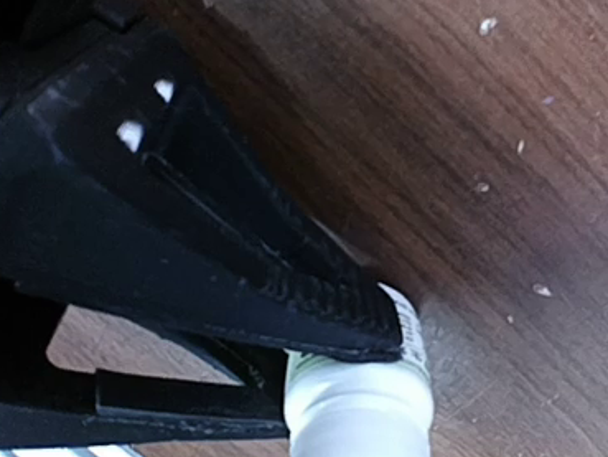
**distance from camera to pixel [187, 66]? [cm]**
10.4 cm or so.

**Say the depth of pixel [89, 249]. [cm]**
The camera is 6.5 cm from pixel [89, 249].

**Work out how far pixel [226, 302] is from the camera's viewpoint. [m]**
Roughly 0.078 m from the viewpoint.

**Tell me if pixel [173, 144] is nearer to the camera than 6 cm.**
No.

